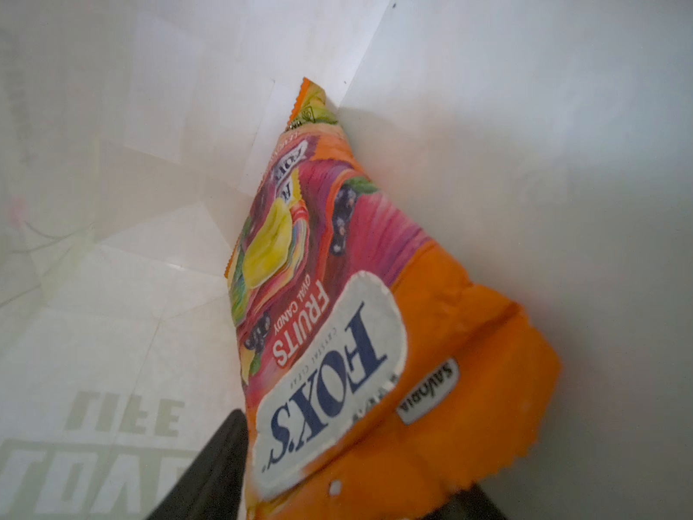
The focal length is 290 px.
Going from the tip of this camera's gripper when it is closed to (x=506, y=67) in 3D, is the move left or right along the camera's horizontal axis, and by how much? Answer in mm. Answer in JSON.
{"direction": "right", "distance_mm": 54}

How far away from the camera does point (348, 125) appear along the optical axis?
0.15 m

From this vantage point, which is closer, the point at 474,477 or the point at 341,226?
the point at 474,477

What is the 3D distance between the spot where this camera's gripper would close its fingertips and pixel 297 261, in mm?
53

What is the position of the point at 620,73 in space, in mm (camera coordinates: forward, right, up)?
(67, 58, 37)

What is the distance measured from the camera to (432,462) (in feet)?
0.19

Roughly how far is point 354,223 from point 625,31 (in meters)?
0.07

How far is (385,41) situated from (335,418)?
0.14 metres

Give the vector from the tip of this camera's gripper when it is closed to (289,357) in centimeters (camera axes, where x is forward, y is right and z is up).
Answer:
(0.3, -1.1, 1.9)

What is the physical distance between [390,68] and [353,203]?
0.08m

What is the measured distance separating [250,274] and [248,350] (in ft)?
0.11

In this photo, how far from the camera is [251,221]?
15.3 cm

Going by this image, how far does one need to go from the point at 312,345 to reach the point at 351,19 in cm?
14.7

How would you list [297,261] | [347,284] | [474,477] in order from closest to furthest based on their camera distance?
[474,477] → [347,284] → [297,261]

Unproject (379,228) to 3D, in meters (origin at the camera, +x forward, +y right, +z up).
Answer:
(0.079, 0.008, 0.008)

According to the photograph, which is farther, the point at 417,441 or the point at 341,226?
the point at 341,226

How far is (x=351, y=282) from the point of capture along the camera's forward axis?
83 mm

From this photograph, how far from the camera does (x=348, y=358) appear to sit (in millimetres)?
76

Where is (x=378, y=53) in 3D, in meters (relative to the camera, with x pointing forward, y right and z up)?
(0.135, 0.014, 0.089)

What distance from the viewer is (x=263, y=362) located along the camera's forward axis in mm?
109

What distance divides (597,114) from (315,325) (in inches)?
3.35

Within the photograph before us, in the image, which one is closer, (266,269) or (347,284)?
(347,284)

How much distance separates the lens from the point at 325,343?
8.4cm

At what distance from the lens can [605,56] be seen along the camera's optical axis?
6.9 centimetres

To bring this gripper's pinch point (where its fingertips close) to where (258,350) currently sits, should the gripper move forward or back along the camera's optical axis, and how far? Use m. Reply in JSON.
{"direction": "forward", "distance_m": 0.020}

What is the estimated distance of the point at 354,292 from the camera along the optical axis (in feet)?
0.26

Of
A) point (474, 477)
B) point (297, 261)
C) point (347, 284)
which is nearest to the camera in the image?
point (474, 477)
